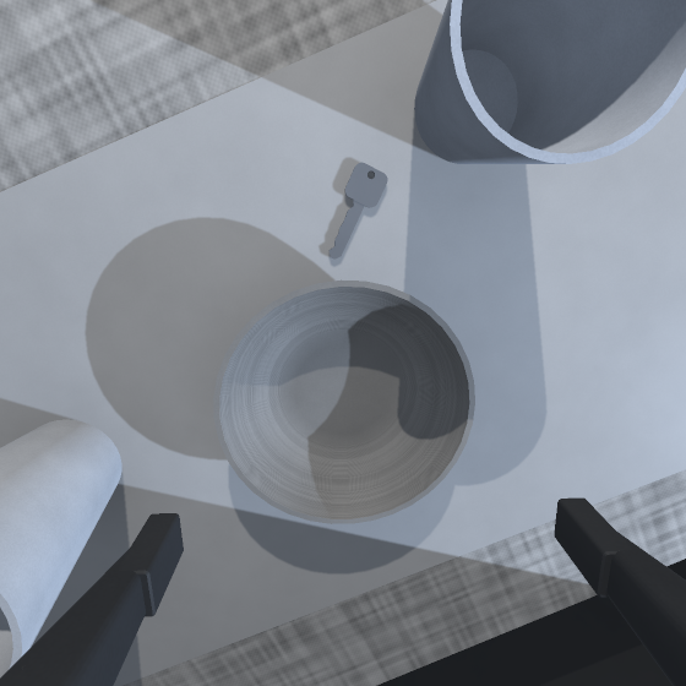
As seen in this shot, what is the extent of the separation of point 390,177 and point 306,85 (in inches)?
2.34

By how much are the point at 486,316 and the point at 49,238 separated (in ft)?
0.774

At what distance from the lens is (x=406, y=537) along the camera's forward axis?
29.0 centimetres

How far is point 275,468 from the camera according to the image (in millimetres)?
249

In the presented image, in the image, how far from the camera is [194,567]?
286mm

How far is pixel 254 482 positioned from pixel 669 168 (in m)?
0.277

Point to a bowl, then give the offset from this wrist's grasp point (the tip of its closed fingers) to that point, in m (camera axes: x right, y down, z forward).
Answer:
(344, 402), offset (-0.007, -0.018, 0.129)

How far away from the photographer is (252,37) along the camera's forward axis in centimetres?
21.2

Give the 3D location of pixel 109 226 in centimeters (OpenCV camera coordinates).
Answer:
(-11.9, -6.0, 23.0)

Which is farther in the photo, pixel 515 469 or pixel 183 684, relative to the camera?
pixel 183 684

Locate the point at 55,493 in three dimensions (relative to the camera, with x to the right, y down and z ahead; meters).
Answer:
(-0.126, 0.066, 0.198)

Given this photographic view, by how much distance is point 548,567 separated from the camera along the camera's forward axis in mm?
304

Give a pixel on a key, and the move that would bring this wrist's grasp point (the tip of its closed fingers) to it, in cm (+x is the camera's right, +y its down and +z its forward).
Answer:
[360, 197], offset (0.1, -12.7, 10.1)

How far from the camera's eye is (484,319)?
0.255 m

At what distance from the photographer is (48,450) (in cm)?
21.8

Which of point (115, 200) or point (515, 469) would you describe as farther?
point (515, 469)

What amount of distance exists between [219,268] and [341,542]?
0.608 feet

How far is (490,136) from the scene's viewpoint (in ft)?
0.455

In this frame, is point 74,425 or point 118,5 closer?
point 118,5

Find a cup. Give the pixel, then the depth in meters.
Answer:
(549,79), 0.198 meters
